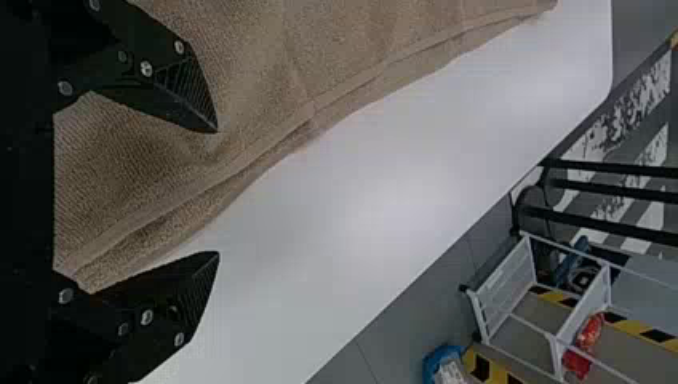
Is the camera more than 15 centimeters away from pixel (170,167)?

yes

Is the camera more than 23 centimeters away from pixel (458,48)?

yes

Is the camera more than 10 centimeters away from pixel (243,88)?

yes

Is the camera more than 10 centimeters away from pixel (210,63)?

yes

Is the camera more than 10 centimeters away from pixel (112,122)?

yes

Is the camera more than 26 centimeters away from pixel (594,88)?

yes

